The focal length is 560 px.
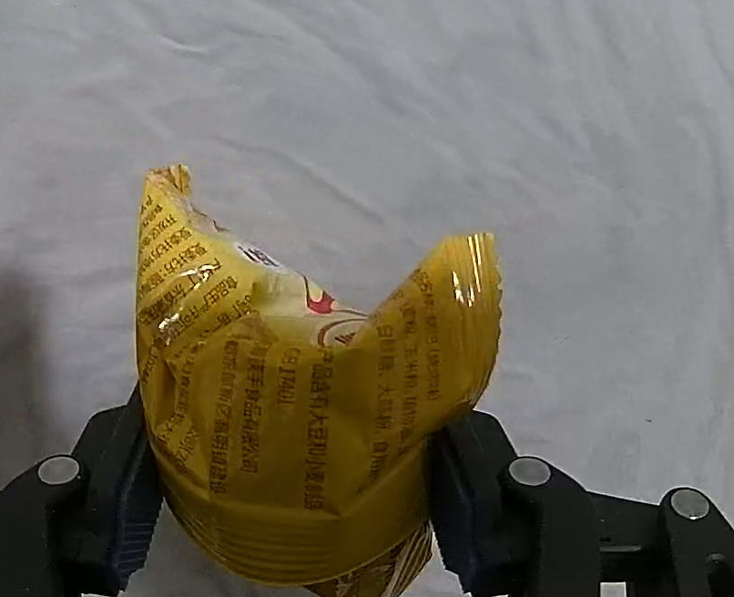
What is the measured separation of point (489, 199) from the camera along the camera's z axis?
0.248 m

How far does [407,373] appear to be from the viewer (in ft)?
0.286

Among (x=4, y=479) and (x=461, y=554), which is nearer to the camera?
(x=461, y=554)

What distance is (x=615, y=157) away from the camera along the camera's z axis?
24.6 centimetres

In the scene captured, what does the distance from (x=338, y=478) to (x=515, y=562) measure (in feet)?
0.098

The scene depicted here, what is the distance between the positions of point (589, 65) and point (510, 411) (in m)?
0.169

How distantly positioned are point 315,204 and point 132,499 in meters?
0.186

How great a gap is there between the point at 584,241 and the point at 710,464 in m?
0.154

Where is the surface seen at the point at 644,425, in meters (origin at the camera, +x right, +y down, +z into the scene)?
(0.144, 0.069, 0.261)

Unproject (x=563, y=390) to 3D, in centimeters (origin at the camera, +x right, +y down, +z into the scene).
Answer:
(9.5, 4.6, 25.8)

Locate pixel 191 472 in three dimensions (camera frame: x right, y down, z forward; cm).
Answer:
(-2.7, 2.8, 8.4)

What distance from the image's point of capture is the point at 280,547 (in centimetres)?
8.6

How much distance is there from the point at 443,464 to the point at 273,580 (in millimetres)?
36

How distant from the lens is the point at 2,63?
0.235 meters

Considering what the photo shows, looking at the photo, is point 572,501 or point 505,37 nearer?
point 572,501

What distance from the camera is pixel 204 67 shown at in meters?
0.239

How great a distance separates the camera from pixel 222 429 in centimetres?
8.2

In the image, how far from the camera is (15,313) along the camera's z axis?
0.818ft

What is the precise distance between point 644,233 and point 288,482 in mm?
230

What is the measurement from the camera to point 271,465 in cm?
8.2
